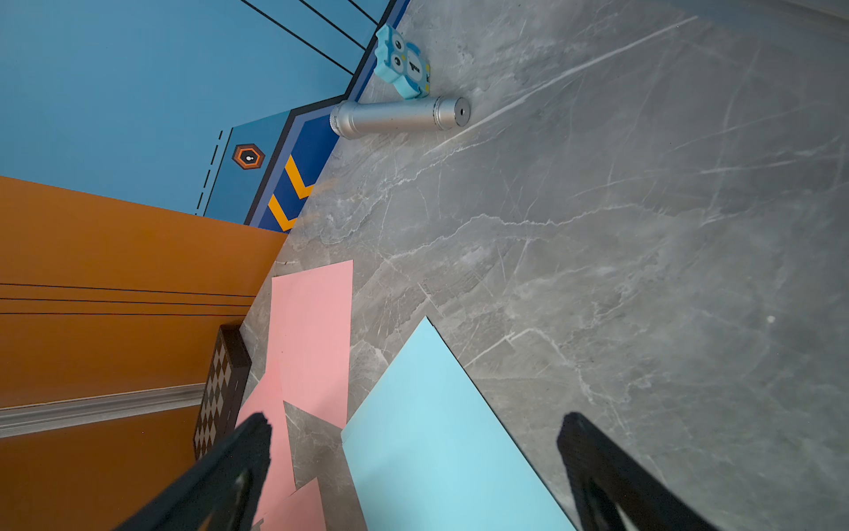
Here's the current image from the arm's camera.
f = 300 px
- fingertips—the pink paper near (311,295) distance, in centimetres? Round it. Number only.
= 45
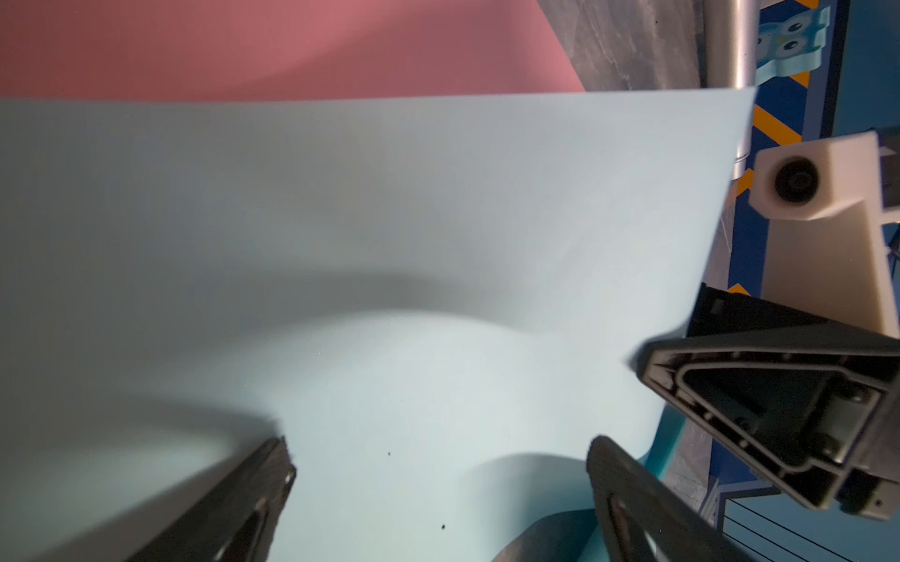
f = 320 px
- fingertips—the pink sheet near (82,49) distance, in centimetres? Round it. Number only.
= 12
